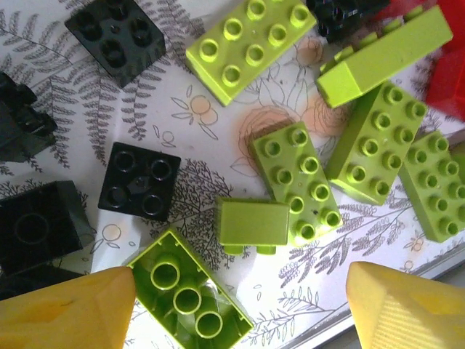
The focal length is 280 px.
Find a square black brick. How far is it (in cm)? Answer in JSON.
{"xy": [138, 188], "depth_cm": 12.8}
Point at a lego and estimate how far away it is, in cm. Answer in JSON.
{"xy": [251, 38], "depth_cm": 13.9}
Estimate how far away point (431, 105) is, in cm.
17.5
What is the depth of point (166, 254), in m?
0.139
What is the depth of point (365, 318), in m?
0.081
